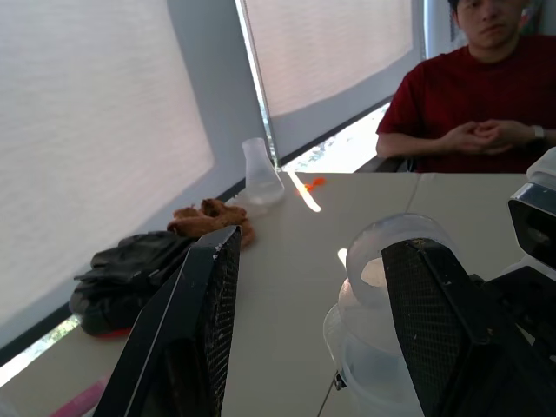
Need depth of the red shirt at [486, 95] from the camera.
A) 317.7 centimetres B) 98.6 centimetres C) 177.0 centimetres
B
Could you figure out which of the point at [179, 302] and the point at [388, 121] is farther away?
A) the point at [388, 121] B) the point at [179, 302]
A
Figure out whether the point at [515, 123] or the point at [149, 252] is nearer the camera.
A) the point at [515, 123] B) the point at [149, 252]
B
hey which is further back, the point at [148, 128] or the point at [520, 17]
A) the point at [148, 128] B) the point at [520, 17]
B
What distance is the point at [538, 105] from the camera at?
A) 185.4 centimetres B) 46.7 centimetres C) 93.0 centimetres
C
